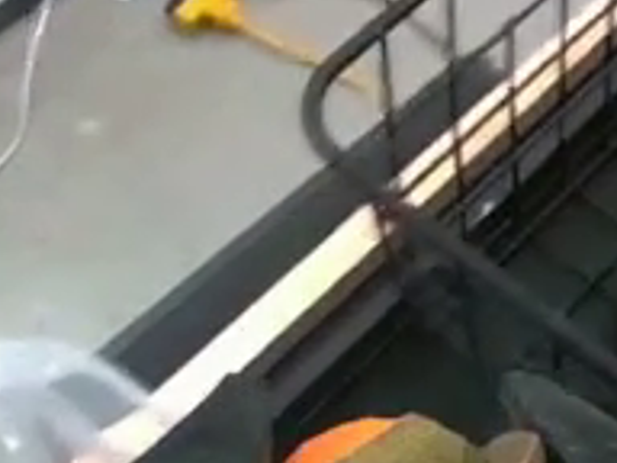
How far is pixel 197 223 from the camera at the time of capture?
4.653 feet

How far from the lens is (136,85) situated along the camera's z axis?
1.560 metres

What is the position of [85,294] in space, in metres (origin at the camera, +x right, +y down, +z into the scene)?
(-0.296, 0.083, 1.372)

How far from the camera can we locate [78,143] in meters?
1.511

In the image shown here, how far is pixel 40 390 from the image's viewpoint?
183 mm

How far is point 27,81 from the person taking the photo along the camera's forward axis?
1580 mm

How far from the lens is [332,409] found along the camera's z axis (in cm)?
33.5

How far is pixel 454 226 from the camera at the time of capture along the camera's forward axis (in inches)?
13.88

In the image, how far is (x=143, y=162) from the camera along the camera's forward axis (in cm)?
148.3

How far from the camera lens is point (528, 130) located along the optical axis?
1.215 ft

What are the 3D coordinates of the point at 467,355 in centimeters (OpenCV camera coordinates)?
(5.2, 4.1, 34.3)
